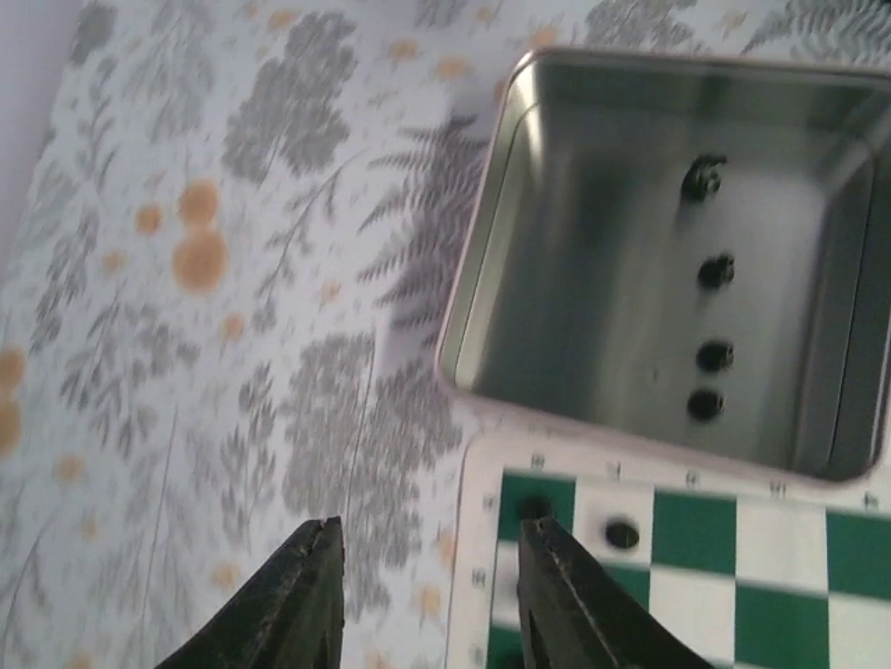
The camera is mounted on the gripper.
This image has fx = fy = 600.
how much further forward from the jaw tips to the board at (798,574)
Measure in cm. The board at (798,574) is 13.0 cm ahead.
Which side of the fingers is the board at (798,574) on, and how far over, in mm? Should be 169 mm to the right.
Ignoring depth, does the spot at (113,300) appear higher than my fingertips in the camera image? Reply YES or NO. YES.
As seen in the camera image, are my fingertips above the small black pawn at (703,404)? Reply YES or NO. NO.
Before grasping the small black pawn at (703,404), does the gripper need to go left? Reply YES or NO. NO
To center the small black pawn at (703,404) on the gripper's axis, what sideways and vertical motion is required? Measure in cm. Move the gripper 13.6 cm to the right and 8.4 cm down.
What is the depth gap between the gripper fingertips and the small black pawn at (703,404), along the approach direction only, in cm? It's 18.1 cm.
